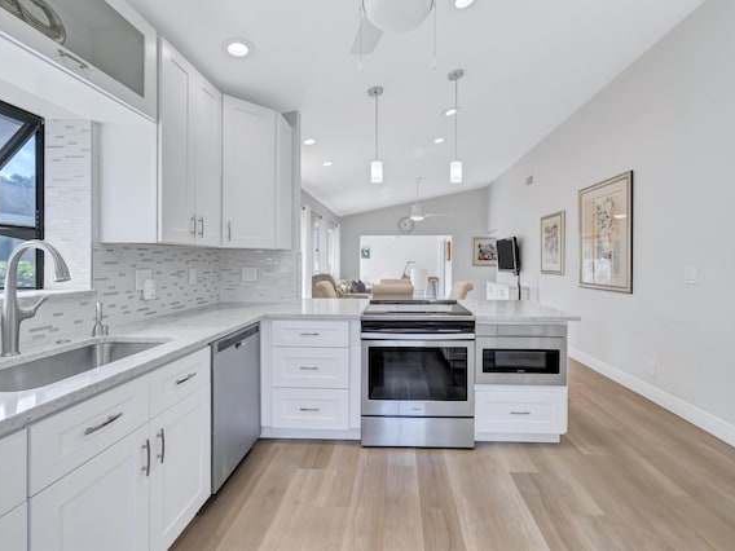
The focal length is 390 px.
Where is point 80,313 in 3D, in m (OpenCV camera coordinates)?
(-1.30, 0.17, 1.82)

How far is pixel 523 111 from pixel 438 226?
5.39 metres

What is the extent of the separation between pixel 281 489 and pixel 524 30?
3312 mm

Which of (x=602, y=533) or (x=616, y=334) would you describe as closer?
(x=602, y=533)

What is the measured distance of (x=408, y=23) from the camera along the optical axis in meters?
1.47

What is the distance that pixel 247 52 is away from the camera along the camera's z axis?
7.82 ft

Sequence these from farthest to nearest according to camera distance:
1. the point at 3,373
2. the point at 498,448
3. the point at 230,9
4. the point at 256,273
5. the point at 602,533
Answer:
1. the point at 256,273
2. the point at 498,448
3. the point at 230,9
4. the point at 602,533
5. the point at 3,373

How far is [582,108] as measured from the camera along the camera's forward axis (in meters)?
4.32

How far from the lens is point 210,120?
2.40m

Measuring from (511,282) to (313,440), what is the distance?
580cm

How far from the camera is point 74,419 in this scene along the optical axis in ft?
3.47

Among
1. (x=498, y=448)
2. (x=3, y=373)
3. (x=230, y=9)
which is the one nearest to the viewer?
(x=3, y=373)

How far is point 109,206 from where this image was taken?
1.94 metres

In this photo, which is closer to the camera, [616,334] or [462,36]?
[462,36]

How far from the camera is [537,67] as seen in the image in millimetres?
3337

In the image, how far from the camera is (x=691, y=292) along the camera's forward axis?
2728mm

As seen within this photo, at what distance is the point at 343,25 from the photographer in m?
2.27

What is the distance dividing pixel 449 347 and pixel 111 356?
173 centimetres

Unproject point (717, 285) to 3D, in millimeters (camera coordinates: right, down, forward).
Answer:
(2364, 66, 2502)

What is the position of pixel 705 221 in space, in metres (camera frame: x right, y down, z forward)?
(2.38, -0.38, 2.61)

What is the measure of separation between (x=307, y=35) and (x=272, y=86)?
58cm

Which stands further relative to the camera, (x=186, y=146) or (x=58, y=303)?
(x=186, y=146)

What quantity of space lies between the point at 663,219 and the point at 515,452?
2.24 meters
